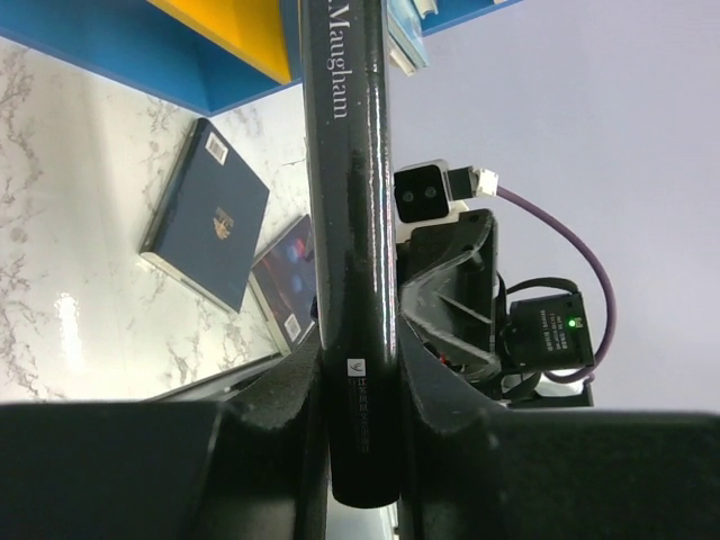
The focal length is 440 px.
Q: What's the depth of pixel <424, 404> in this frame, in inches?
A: Pixel <424, 404> sits about 3.1 in away.
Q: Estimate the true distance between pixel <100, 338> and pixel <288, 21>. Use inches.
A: approx 16.9 in
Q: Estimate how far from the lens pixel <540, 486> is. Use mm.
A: 33 mm or so.
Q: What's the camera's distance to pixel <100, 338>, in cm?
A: The depth is 41.7 cm.
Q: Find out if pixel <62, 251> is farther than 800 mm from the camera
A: nope
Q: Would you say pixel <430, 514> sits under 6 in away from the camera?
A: yep
